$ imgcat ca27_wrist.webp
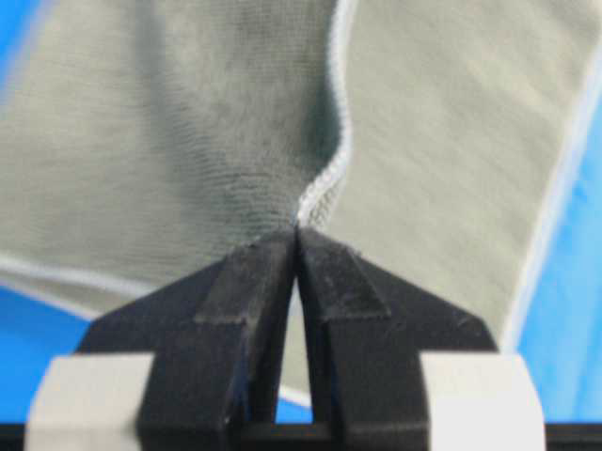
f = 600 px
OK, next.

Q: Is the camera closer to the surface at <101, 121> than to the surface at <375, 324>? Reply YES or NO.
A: NO
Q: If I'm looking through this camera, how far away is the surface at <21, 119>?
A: Roughly 27 cm
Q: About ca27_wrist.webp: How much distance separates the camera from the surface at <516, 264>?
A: Roughly 29 cm
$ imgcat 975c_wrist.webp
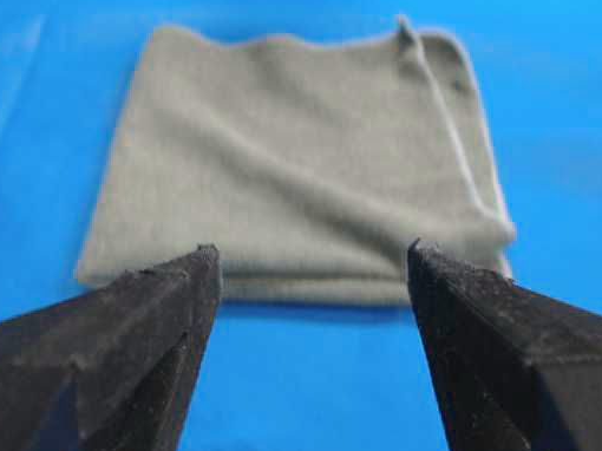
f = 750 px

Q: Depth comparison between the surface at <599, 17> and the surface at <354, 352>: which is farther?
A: The surface at <599, 17>
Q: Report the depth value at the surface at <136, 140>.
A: Roughly 48 cm
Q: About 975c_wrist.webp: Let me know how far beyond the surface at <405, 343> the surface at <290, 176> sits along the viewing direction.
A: Roughly 6 cm
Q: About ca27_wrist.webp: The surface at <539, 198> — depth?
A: Roughly 29 cm
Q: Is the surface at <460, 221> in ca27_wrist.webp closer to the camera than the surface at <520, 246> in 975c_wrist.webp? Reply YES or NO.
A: YES
